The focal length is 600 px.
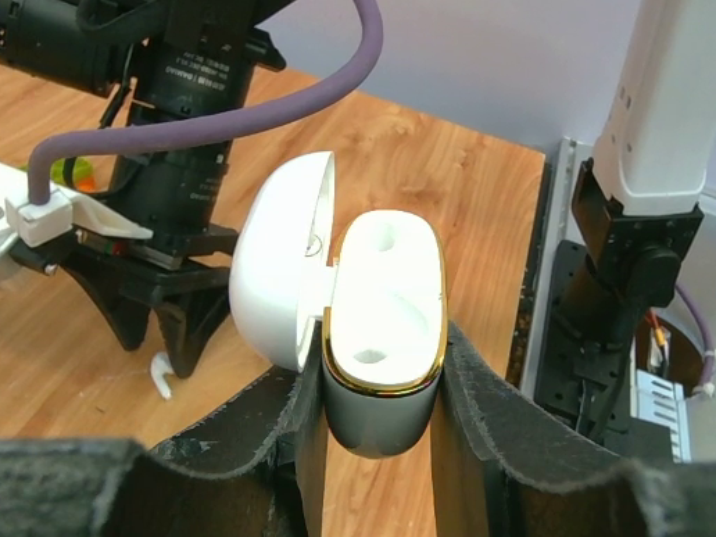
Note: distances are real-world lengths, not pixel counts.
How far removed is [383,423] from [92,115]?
58.9cm

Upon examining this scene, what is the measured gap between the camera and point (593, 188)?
0.408 meters

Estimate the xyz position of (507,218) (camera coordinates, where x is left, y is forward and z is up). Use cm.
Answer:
(-14.8, 58.7, 5.0)

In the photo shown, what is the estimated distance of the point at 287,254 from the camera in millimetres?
100

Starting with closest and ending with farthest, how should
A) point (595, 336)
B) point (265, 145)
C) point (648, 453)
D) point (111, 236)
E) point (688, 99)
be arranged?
point (111, 236) → point (688, 99) → point (648, 453) → point (595, 336) → point (265, 145)

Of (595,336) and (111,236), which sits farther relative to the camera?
(595,336)

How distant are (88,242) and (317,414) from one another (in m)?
0.257

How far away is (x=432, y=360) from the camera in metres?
0.102

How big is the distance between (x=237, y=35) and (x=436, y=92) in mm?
494

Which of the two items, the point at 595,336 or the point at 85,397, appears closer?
the point at 85,397

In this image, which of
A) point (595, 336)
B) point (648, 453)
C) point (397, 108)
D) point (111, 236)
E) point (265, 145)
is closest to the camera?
point (111, 236)

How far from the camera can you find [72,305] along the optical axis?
428 mm

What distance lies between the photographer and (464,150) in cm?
66.4

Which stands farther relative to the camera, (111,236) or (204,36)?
(111,236)

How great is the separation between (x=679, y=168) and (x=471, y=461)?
1.144 feet

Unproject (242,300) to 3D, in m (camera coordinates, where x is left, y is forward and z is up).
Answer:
(0.019, 0.099, -0.005)

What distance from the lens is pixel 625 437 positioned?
41.8cm

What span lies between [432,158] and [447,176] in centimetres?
3.4

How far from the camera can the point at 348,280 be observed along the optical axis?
0.114 metres

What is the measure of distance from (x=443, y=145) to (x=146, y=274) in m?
0.433

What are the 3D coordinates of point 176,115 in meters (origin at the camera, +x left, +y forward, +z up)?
(0.091, 0.305, 0.077)

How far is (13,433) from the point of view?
1.172 feet

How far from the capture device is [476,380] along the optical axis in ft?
0.329
